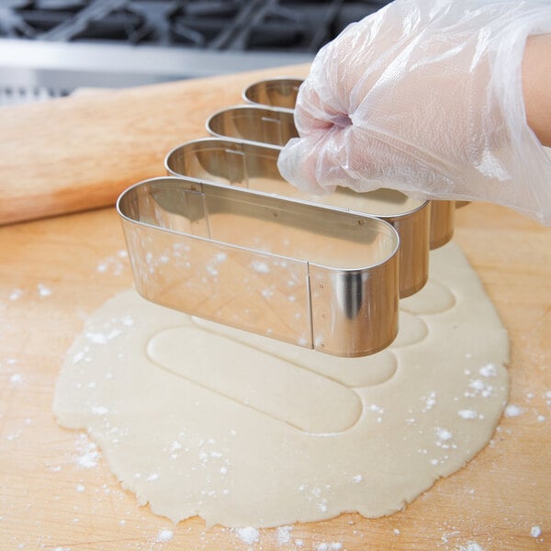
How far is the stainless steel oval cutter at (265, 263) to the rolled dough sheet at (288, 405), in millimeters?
They're about 102 millimeters apart.
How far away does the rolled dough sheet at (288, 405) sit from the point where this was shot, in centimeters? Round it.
Roughly 57 centimeters from the viewpoint.
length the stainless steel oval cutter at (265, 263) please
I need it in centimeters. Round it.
I make the stainless steel oval cutter at (265, 263) about 13 centimeters.
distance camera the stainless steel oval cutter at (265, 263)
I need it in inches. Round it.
It's roughly 19 inches from the lens.
